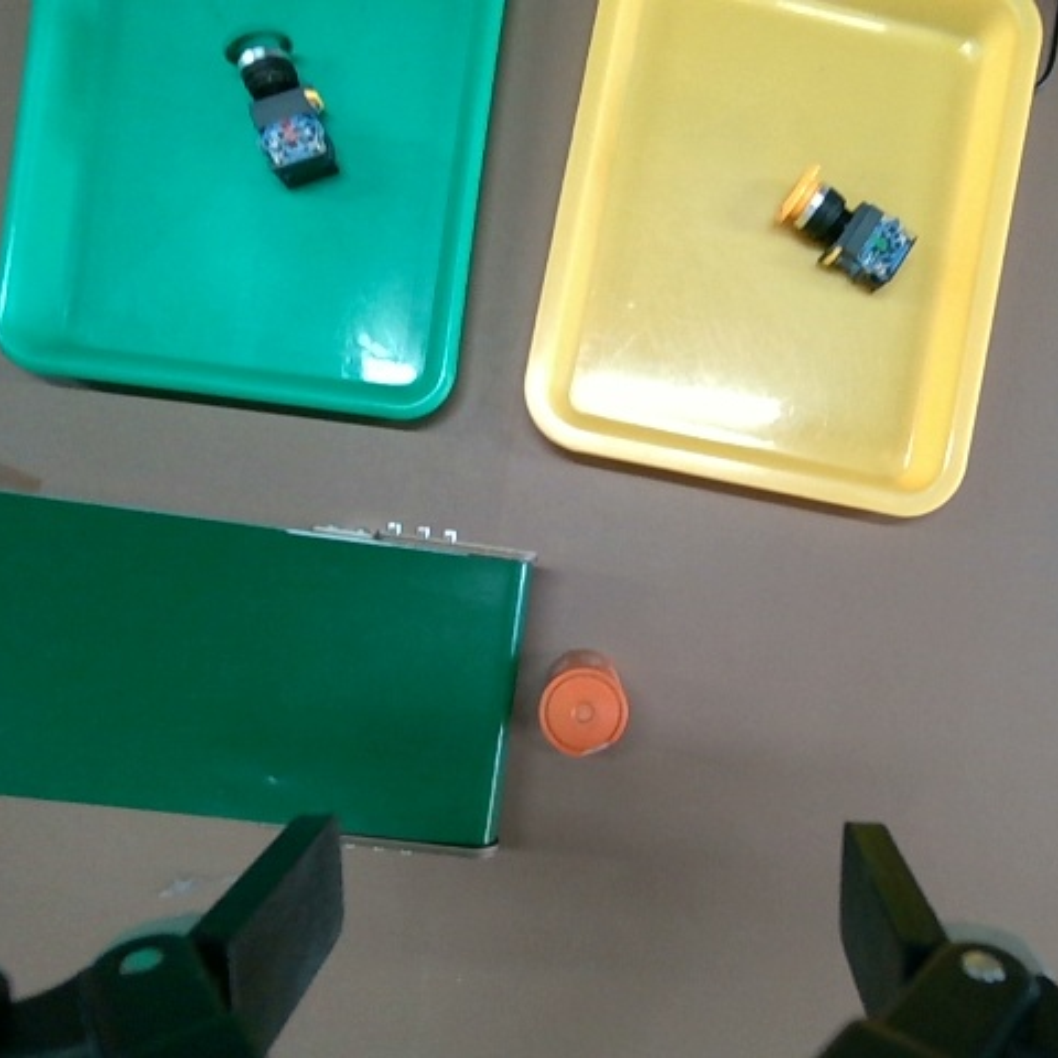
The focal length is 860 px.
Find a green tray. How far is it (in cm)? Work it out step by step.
Location: (162, 265)
Edge pixels: (13, 154), (474, 213)
Apparent span = sqrt((474 - 13)^2 + (213 - 154)^2) = 465 px
True span ≈ 25.3 cm
Depth = focal length * true span / apparent span = 860 * 25.3 / 465 = 46.8 cm
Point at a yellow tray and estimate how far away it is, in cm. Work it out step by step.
Location: (697, 342)
Edge pixels: (564, 184), (999, 264)
Apparent span = sqrt((999 - 564)^2 + (264 - 184)^2) = 442 px
True span ≈ 26.4 cm
Depth = focal length * true span / apparent span = 860 * 26.4 / 442 = 51.4 cm
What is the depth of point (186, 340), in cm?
49.5
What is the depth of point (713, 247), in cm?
52.3
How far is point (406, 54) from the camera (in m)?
0.509
